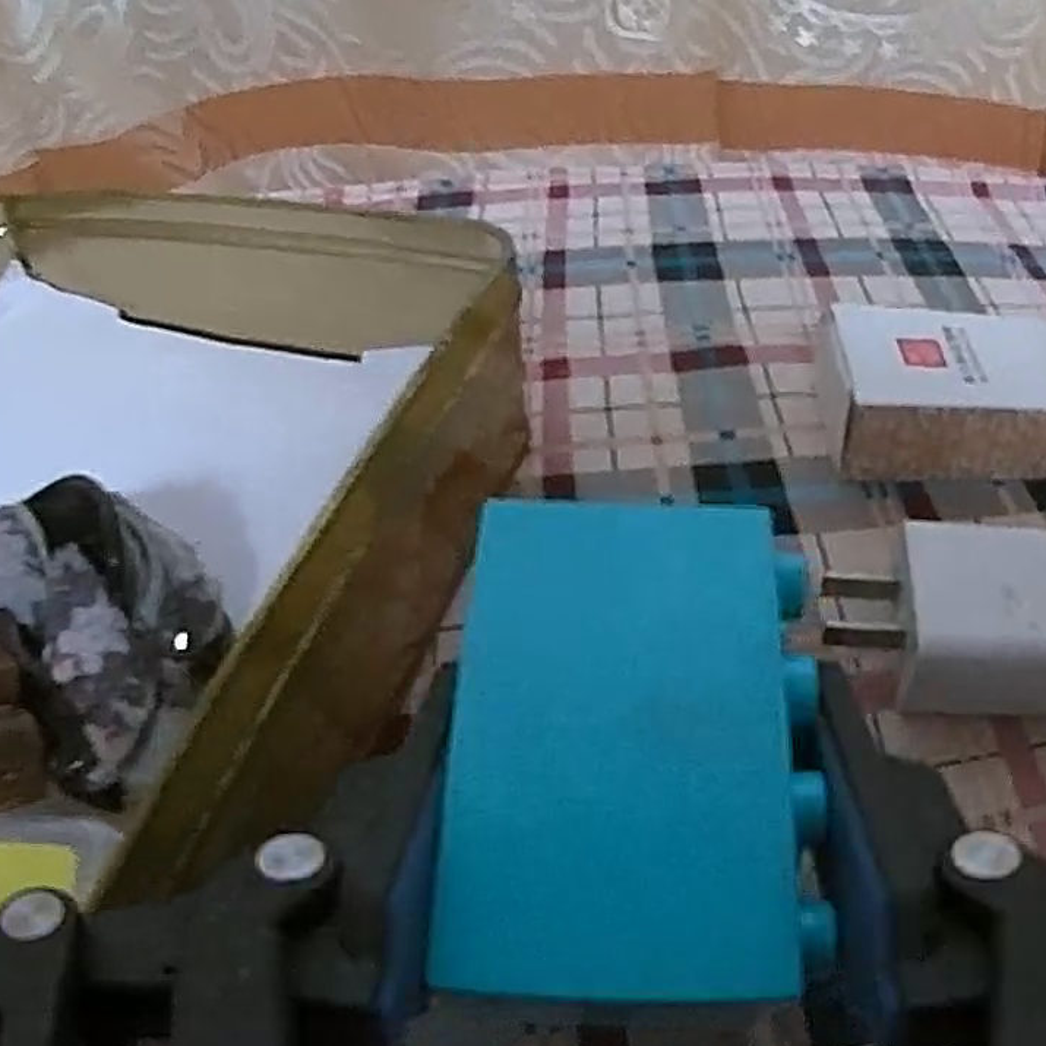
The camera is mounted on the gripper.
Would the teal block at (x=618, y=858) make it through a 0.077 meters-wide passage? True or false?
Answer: True
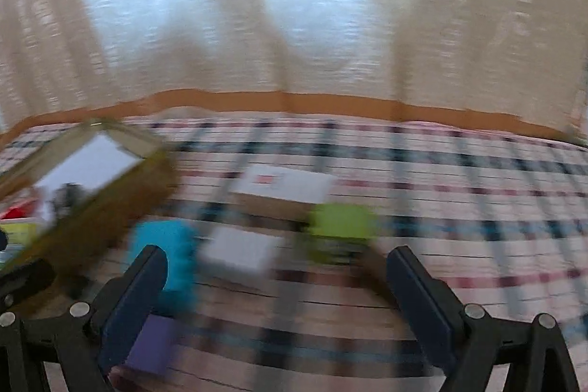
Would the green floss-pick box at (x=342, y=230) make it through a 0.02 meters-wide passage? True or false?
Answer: False
